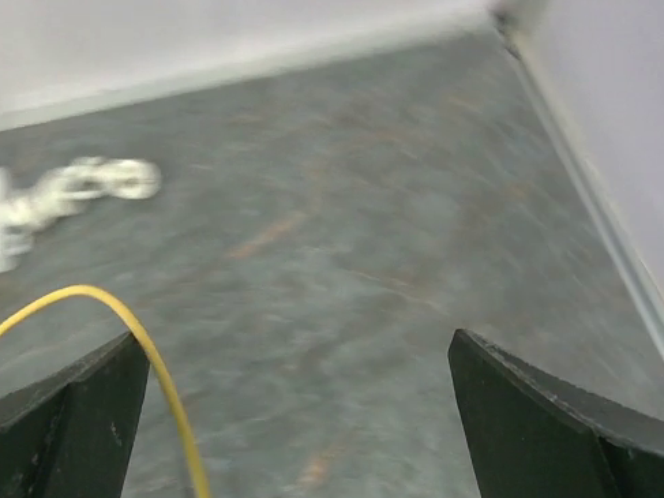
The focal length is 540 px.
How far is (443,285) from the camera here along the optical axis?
41.1 cm

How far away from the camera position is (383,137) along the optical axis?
462mm

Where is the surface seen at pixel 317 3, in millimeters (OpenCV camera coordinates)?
(-14, -217, 477)

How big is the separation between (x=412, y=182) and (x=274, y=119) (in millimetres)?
130

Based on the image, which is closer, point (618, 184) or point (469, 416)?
point (469, 416)

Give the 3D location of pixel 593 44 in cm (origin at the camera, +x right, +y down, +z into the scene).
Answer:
(21.9, -17.1, 46.1)

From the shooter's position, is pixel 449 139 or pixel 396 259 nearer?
pixel 396 259

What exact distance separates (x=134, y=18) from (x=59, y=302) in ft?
0.771

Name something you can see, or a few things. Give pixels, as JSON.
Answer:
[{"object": "yellow cable", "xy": [168, 389]}]

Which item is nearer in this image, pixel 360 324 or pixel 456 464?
pixel 456 464

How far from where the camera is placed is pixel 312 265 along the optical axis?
41.3 cm

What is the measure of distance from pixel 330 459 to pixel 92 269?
0.228 m

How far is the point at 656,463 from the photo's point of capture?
0.063 m

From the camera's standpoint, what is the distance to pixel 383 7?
506 millimetres

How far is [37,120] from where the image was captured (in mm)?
453

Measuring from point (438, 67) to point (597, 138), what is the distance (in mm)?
150

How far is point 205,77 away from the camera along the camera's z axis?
481 millimetres

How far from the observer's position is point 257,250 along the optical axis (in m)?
0.415
